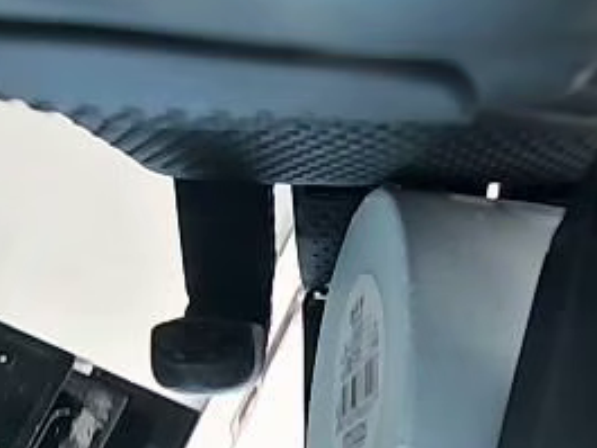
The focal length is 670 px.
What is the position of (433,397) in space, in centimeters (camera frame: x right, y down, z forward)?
(1.5, 1.9, 7.0)

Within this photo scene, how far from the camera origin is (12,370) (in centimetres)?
71.8

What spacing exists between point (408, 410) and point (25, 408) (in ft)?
2.359

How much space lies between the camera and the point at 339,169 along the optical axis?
0.341 ft

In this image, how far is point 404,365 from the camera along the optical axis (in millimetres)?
73

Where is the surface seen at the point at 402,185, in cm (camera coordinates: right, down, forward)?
(1.6, -0.6, 10.3)

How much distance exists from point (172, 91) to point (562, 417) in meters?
0.043

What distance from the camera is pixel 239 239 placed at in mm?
138

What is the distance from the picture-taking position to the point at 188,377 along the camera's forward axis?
12.8 cm

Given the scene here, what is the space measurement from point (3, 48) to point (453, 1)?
1.38 inches

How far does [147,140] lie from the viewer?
9.9 centimetres

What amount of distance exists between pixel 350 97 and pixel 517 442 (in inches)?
1.37

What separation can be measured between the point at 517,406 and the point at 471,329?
0.53 inches

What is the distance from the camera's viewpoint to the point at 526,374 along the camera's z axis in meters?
0.060

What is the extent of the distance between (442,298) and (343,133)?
0.025 metres

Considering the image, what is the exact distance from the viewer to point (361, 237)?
101mm

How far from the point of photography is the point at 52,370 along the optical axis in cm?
72.2

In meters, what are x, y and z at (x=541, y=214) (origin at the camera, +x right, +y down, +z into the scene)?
(0.032, -0.001, 0.088)
